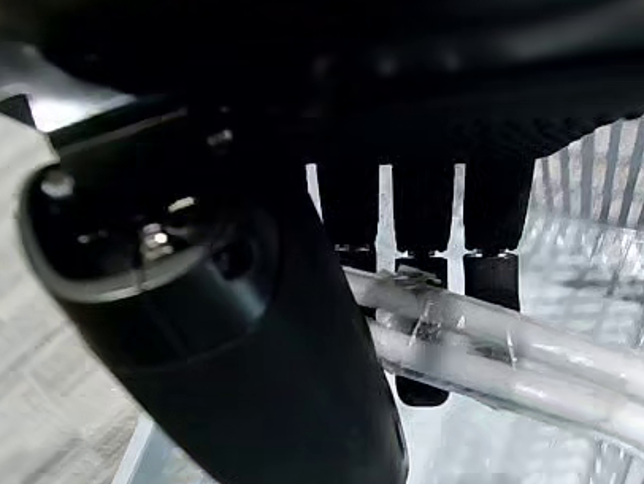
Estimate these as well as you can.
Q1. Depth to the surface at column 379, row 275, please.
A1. 0.122 m.

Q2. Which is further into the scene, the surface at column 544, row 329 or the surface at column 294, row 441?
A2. The surface at column 544, row 329.

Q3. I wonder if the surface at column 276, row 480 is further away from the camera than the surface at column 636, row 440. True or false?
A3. False.

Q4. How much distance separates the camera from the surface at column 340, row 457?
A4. 0.078 m.

